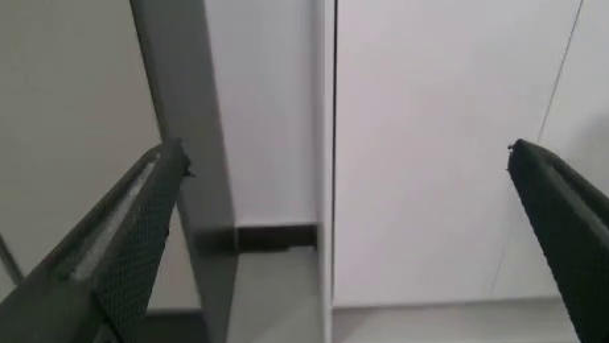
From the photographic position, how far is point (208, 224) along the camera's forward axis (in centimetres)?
69.6

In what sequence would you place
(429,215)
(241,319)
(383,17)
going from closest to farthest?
(383,17)
(429,215)
(241,319)

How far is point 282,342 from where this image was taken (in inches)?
31.11

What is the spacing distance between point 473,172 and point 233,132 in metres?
0.470

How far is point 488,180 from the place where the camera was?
56.9 centimetres

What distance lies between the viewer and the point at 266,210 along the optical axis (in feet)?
3.181

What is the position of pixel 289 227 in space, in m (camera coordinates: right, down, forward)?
(-0.032, 0.127, 0.975)

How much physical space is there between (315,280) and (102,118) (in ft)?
1.809

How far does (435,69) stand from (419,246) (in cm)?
28.3

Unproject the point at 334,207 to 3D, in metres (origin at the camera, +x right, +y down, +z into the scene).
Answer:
(0.042, 0.050, 0.589)

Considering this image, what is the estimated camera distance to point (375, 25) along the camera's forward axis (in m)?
0.444

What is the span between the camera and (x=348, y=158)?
0.541 metres

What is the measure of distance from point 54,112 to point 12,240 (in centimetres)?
23.7

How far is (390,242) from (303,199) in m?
0.352

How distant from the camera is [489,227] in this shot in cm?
62.3

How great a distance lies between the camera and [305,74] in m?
0.779

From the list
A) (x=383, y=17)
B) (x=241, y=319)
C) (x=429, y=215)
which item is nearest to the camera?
(x=383, y=17)

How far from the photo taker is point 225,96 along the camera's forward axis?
2.640ft

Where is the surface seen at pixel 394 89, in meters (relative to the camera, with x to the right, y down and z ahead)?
(0.102, -0.094, 0.486)

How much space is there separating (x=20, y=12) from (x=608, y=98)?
0.666 meters

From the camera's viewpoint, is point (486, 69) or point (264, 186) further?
point (264, 186)

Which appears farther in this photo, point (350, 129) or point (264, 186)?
point (264, 186)

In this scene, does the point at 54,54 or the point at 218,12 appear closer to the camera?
the point at 54,54
